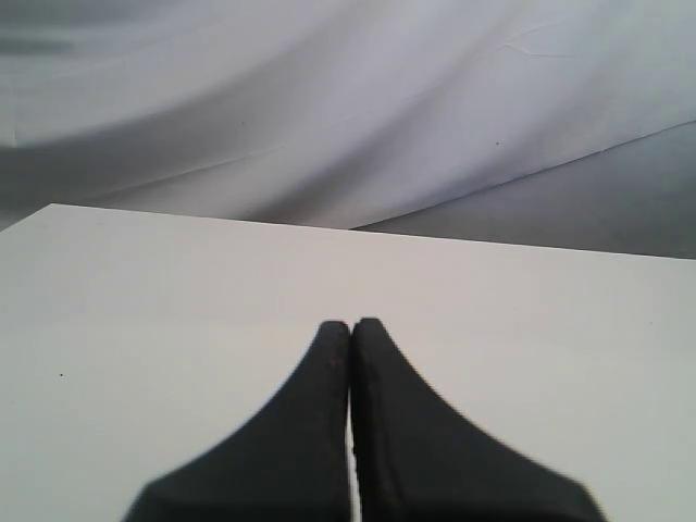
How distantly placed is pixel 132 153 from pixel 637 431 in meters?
0.861

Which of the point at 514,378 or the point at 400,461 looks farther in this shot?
the point at 514,378

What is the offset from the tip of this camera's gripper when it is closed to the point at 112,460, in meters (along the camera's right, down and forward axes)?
(-0.155, 0.115, 0.235)

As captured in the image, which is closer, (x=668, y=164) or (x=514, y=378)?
(x=514, y=378)

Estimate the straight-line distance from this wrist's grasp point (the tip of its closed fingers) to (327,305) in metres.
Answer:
0.423

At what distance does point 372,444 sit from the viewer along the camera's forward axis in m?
0.076

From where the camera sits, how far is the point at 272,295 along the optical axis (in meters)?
0.554

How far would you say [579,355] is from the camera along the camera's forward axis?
1.567ft

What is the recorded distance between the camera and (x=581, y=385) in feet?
1.444

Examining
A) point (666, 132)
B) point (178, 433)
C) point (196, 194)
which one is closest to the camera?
point (178, 433)

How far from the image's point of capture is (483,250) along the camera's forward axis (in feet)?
2.201

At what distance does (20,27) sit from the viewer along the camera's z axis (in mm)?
911

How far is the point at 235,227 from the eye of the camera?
2.327 ft

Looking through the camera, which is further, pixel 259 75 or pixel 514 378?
pixel 259 75

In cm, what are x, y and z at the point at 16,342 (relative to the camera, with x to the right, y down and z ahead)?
(-28.4, 9.1, 46.7)

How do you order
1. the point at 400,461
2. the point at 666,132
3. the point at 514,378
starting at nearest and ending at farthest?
1. the point at 400,461
2. the point at 514,378
3. the point at 666,132

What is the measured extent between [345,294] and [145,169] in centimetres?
56.9

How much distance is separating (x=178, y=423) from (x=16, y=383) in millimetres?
141

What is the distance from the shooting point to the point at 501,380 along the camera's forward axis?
17.42 inches

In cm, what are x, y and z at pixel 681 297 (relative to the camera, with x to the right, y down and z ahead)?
(36.0, 6.5, 58.1)

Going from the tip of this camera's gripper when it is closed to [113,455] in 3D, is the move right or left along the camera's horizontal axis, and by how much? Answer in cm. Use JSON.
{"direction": "left", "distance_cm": 15.6}

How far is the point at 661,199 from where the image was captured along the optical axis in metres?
0.880

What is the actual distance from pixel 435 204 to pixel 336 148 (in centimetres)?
19.9

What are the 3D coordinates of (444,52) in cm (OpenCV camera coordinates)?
(15.0, -28.2, 82.5)

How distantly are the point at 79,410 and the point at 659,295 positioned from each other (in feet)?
1.869

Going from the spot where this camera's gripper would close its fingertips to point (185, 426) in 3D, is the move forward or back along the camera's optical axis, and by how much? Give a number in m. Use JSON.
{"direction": "forward", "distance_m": 0.265}

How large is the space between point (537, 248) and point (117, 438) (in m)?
0.522
